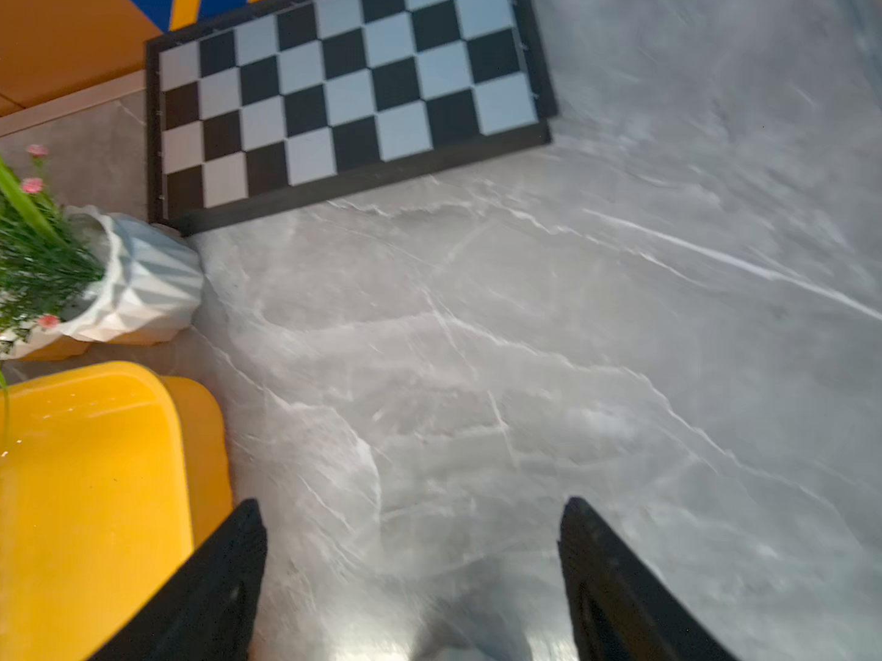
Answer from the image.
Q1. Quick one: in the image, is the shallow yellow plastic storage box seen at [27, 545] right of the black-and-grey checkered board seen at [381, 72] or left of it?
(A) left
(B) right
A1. A

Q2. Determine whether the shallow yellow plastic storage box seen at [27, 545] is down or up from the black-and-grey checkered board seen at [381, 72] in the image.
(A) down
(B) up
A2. A

